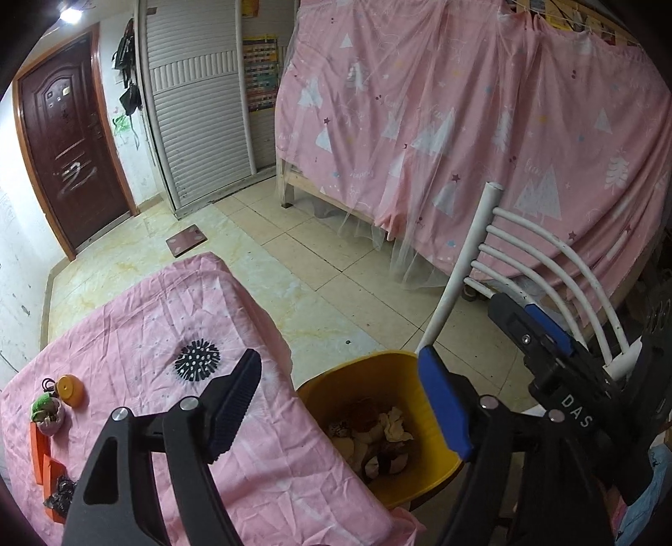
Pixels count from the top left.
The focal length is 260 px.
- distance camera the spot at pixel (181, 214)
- 1.734 meters
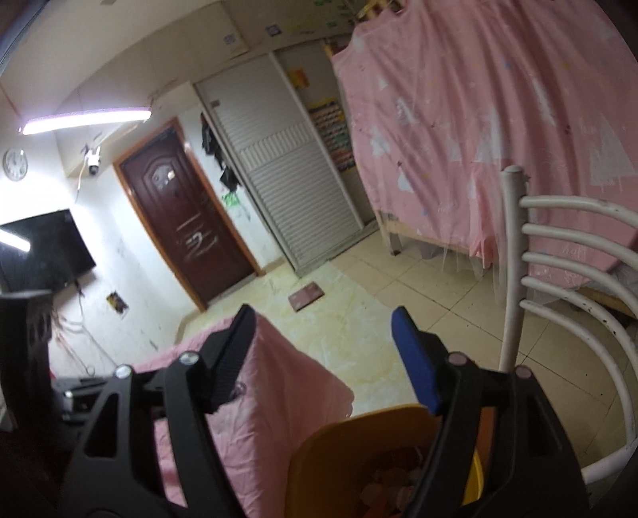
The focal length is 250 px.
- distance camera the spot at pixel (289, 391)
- 0.313 meters
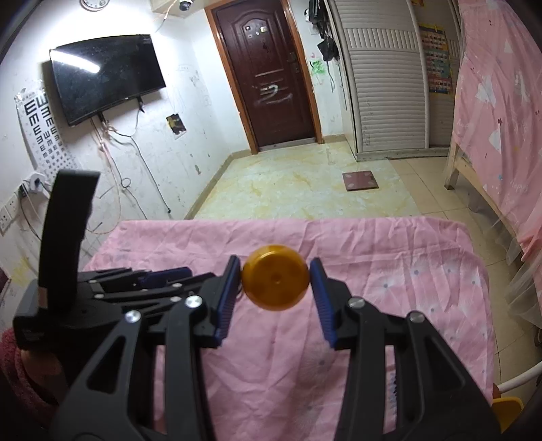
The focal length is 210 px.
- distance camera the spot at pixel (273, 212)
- 1.538 meters
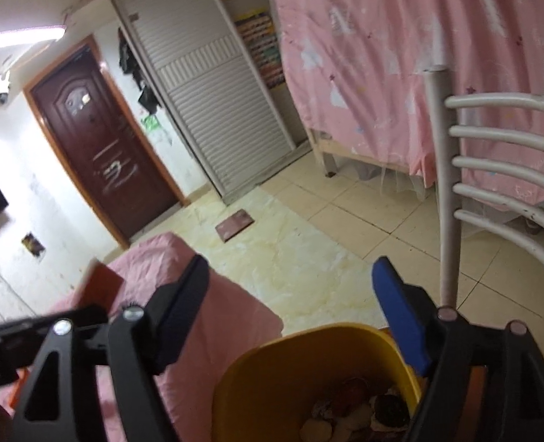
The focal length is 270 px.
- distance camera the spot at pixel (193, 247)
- 1.970 meters
